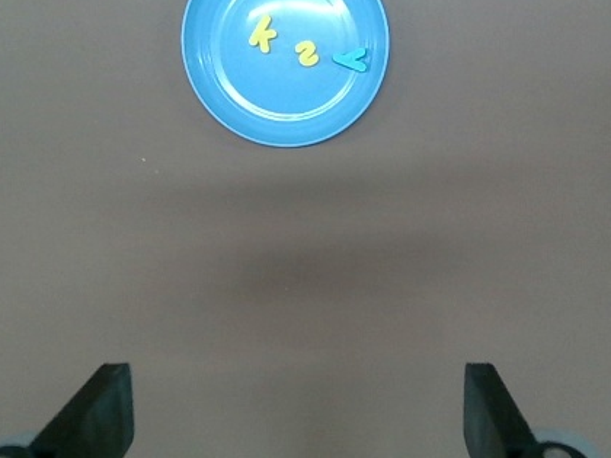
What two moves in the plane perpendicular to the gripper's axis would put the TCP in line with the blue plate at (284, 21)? Move 4.1 centimeters to the left and 16.5 centimeters up.
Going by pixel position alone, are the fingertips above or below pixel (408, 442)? In the image, the fingertips are above pixel (408, 442).
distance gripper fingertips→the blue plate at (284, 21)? I'd put it at 43.8 centimeters.
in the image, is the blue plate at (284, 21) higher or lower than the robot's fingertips In the image, the blue plate at (284, 21) appears higher than the robot's fingertips.
